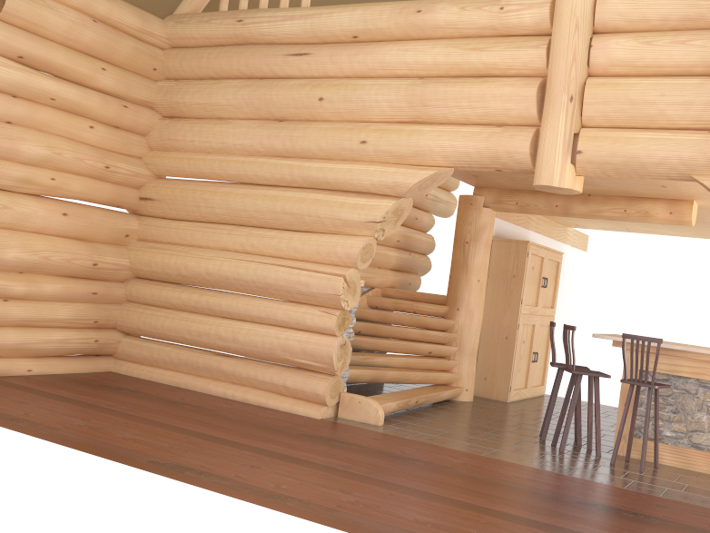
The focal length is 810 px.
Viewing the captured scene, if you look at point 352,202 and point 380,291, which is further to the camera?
point 380,291

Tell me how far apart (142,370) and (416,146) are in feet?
14.2

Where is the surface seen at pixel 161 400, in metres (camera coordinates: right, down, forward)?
(-2.01, 1.39, 8.41)

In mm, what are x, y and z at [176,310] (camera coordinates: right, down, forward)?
(-2131, 534, 9724)

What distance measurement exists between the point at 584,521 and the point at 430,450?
6.81 ft

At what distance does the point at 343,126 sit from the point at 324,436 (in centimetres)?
330

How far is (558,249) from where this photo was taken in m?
15.2

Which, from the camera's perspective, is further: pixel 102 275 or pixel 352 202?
pixel 102 275

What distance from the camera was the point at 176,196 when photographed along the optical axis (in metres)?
9.80

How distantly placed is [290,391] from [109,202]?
3.28 meters

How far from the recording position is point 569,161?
737 centimetres

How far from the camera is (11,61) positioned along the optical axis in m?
8.38

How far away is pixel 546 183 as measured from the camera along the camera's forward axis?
7359 mm

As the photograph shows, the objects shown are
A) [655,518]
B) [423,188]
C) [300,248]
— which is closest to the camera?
[655,518]

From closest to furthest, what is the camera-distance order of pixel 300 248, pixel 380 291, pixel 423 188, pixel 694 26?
pixel 694 26
pixel 423 188
pixel 300 248
pixel 380 291

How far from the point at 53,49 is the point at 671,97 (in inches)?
248

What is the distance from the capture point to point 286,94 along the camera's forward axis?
29.7ft

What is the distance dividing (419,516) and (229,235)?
16.3 feet

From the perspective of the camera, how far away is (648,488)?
23.1 feet

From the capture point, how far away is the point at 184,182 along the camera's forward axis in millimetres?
9922

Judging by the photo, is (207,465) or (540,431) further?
(540,431)

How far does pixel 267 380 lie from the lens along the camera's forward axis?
8.88 metres

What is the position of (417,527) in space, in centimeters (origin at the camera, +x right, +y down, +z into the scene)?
(39, 165, 507)
